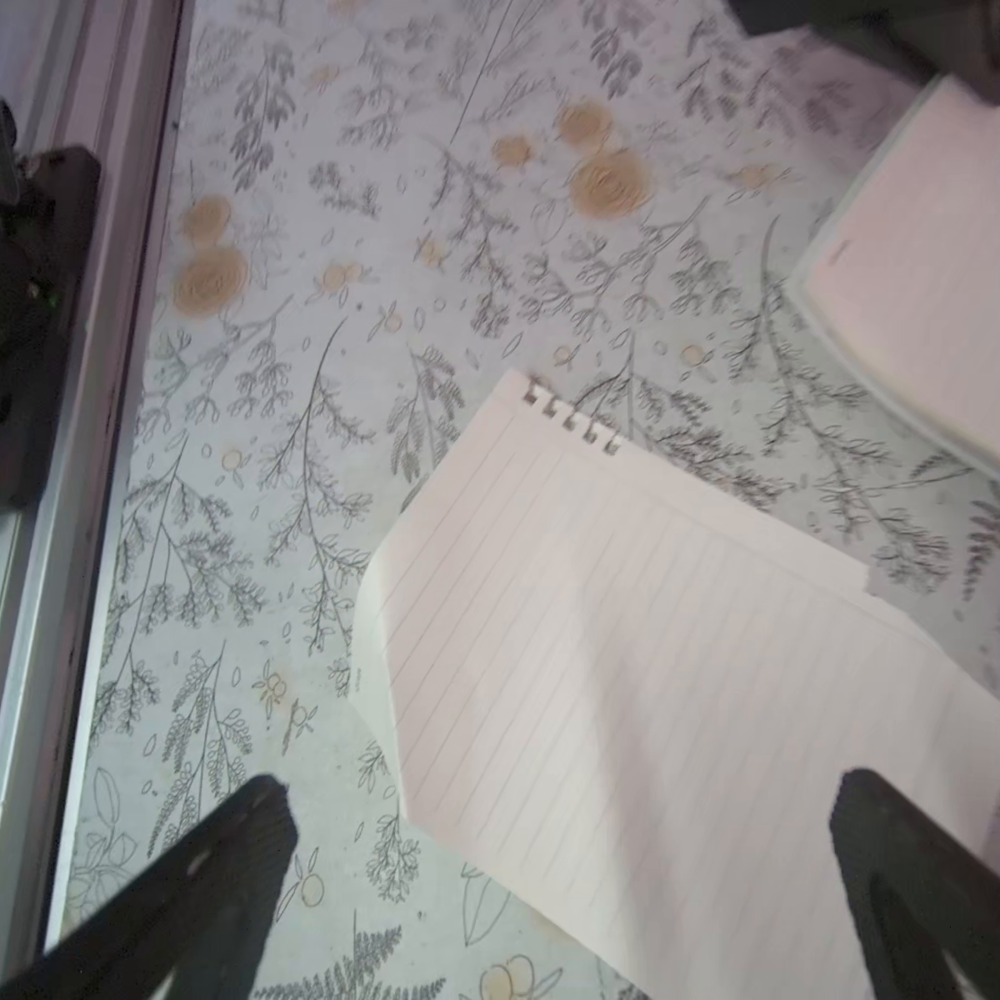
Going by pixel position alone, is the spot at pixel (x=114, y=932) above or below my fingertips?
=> below
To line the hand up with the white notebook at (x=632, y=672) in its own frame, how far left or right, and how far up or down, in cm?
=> right 2.4, down 5.4
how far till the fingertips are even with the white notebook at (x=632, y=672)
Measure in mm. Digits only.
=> 87
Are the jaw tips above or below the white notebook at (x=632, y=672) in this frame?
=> below
